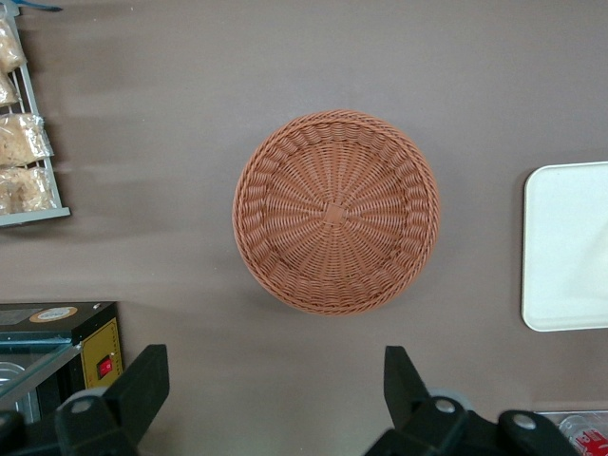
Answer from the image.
Query: lateral delta fingertips to the basket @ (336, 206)
A) 6.1 centimetres to the left
B) 6.1 centimetres to the right
Result: B
Query: The basket — how far ahead of the fingertips along the approach axis?
A) 21.1 centimetres
B) 41.0 centimetres
Result: B
Query: State the up/down offset of the basket from the gripper's pointing line in the gripper's own frame.
A) 2.5 centimetres up
B) 2.5 centimetres down
Result: A
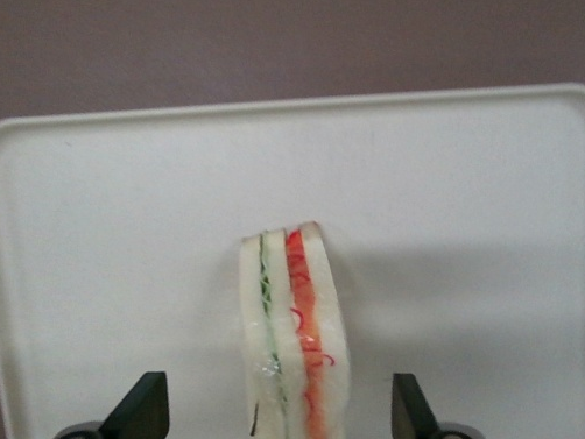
Query: lateral delta fingertips to the tray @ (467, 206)
A) 10.4 centimetres to the right
B) 10.4 centimetres to the left
Result: A
Query: The tray — how far ahead of the fingertips along the approach axis?
A) 11.8 centimetres
B) 6.5 centimetres
C) 38.6 centimetres
D) 21.3 centimetres
Result: A
Query: State the up/down offset of the tray from the gripper's pointing line in the gripper's own frame.
A) 5.4 centimetres down
B) 5.4 centimetres up
Result: B
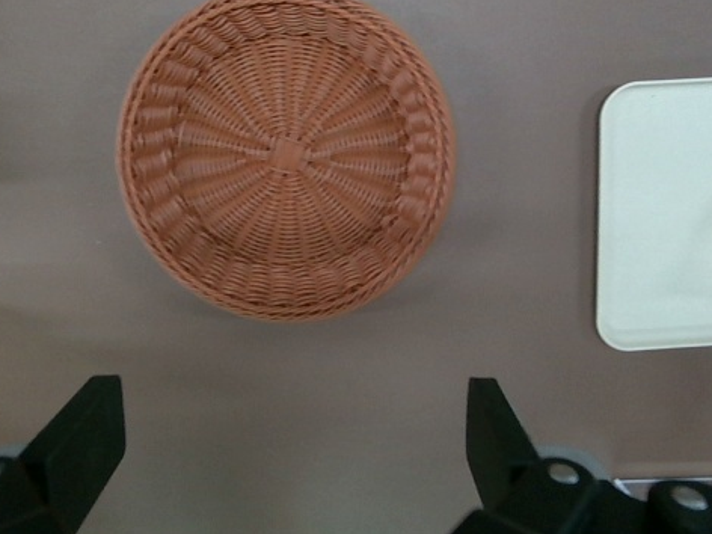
Query: lateral delta fingertips to the basket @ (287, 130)
A) 3.8 centimetres to the left
B) 3.8 centimetres to the right
Result: A
Query: The basket — how far ahead of the fingertips along the approach axis?
A) 39.3 centimetres
B) 55.1 centimetres
Result: A
Query: State the up/down offset of the basket from the gripper's pointing line in the gripper's own frame.
A) 5.1 centimetres down
B) 5.1 centimetres up
Result: B
